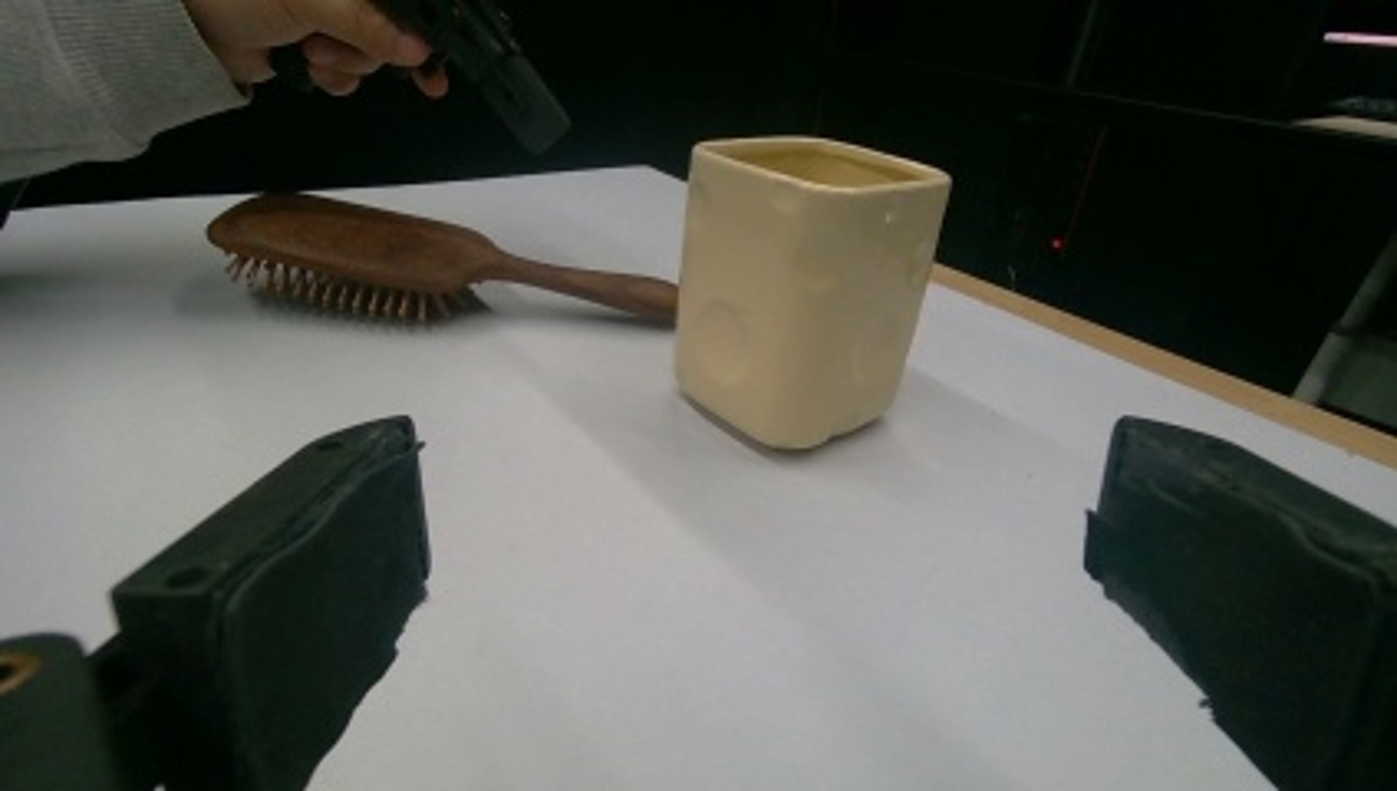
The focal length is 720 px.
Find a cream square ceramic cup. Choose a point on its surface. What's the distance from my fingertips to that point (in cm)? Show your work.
Where the fingertips would meet: at (753, 450), depth ≈ 11.2 cm
Cream square ceramic cup: at (812, 215), depth ≈ 23.8 cm
Forward = object depth - fingertip depth = 23.8 - 11.2 = 12.6 cm
Right of the fingertips ≈ 3.0 cm
Down from the fingertips ≈ -6.9 cm
Straight-line distance = sqrt(forward^2 + right^2 + down^2) = sqrt(12.6^2 + 3.0^2 + (-6.9)^2) = 14.7 cm
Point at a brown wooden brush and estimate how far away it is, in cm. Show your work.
Pixel: (357, 258)
Opposite edges: (431, 317), (450, 227)
Size in pixels = sqrt((450 - 431)^2 + (317 - 227)^2) = 92 px
Physical size ≈ 4.9 cm
Distance = focal length * physical size / size in pixels = 720 * 4.9 / 92 = 38.3 cm
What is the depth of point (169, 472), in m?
0.249
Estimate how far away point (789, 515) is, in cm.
25.8
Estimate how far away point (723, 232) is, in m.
0.267
